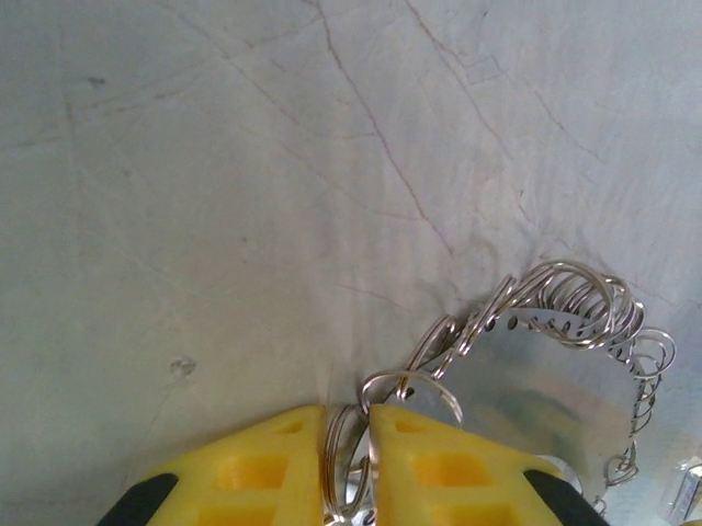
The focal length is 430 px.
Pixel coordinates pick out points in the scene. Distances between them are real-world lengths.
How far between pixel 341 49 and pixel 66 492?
0.270 ft

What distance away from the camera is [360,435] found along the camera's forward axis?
0.099m

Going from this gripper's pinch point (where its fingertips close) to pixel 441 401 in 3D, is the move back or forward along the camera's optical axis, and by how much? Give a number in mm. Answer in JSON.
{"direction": "forward", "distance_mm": 20}

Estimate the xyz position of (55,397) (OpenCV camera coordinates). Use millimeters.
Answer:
(-42, 19, 61)

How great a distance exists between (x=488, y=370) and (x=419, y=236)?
0.177 ft

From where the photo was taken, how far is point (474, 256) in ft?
0.345

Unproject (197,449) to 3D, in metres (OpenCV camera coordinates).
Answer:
(-0.027, 0.034, 0.078)

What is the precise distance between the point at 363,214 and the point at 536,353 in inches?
3.49

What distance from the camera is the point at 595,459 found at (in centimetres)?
21.3

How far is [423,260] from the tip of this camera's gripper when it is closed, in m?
0.040

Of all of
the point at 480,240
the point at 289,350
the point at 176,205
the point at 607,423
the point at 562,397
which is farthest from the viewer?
the point at 607,423

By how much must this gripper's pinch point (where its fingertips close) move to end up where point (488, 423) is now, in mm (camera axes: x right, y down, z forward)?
(44, 15, 41)

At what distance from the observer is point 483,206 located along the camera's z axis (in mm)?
101

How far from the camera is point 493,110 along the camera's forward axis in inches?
3.64

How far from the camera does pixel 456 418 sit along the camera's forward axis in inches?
4.61

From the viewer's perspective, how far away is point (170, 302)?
0.218 feet

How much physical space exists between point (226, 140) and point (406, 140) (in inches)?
1.38

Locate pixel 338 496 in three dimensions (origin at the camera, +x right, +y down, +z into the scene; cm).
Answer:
(-0.2, 5.5, 10.1)

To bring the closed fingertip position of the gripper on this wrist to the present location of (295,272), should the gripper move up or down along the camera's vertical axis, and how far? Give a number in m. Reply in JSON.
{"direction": "up", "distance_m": 0.034}

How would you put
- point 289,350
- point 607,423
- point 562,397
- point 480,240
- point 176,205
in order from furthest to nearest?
point 607,423
point 562,397
point 480,240
point 289,350
point 176,205

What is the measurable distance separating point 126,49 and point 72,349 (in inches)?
1.62

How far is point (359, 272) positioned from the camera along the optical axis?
0.282 feet

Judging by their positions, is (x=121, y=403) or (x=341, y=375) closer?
(x=121, y=403)

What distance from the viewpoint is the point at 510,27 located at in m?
0.088

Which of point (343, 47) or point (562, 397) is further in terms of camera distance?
point (562, 397)

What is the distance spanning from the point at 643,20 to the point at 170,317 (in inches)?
5.41

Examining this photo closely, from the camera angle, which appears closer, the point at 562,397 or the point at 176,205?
the point at 176,205
